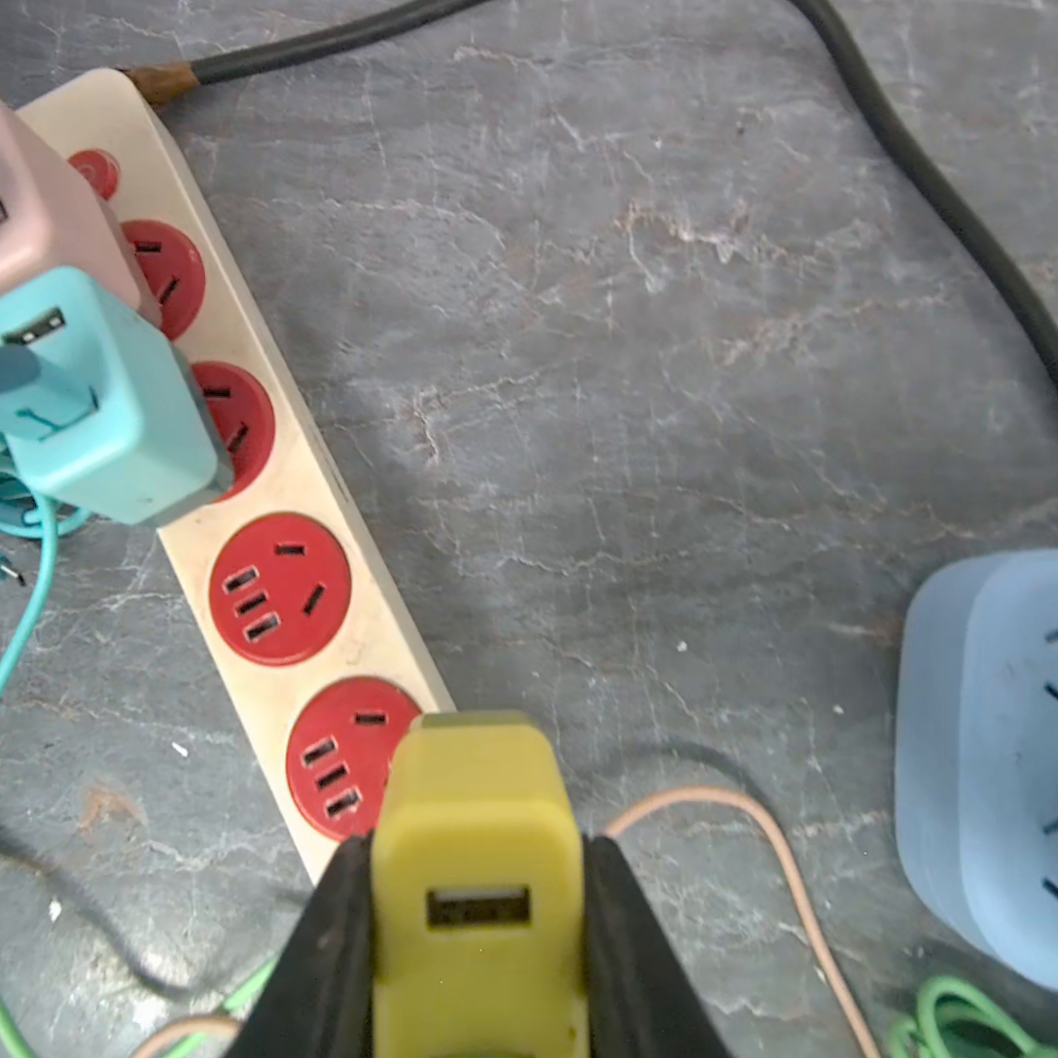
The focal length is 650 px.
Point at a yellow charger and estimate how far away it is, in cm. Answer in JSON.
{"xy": [475, 860], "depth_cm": 7.7}
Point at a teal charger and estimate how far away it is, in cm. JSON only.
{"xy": [138, 463], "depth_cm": 13.0}
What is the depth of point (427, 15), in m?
0.23
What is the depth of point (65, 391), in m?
0.12
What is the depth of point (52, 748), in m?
0.19
